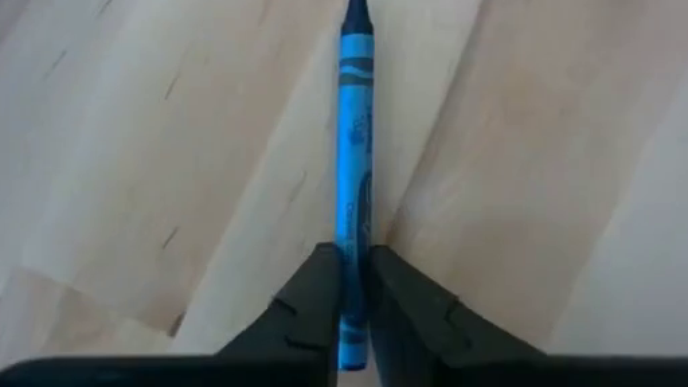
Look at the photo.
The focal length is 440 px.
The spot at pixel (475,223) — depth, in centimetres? roughly 9.3 centimetres
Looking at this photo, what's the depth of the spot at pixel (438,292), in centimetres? roughly 8.1 centimetres
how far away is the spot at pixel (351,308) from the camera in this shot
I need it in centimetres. roughly 8.9 centimetres
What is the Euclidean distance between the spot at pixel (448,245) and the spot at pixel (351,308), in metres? roughly 0.024 metres
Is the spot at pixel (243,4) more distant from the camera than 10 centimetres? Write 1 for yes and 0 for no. 0
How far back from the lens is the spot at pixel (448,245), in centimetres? roughly 9.3 centimetres
